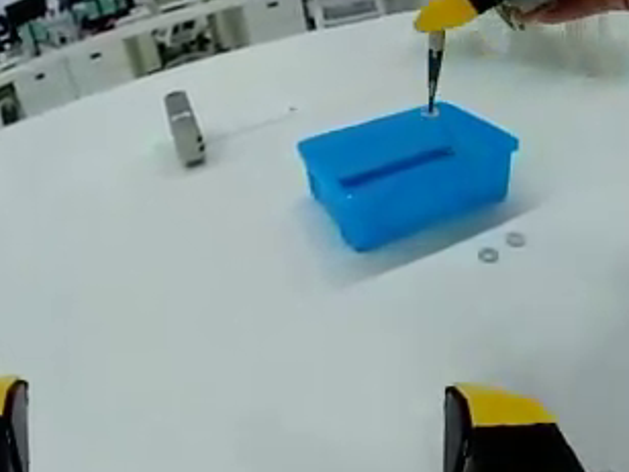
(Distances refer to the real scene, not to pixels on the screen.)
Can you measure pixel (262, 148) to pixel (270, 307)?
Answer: 272 millimetres
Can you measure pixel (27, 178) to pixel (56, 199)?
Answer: 147 millimetres
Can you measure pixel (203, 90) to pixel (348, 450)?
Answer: 740 millimetres
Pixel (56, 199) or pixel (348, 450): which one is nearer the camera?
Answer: pixel (348, 450)
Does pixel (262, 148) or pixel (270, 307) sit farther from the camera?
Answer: pixel (262, 148)
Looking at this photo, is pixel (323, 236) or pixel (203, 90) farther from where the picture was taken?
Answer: pixel (203, 90)
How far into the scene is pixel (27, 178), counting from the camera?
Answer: 575 millimetres
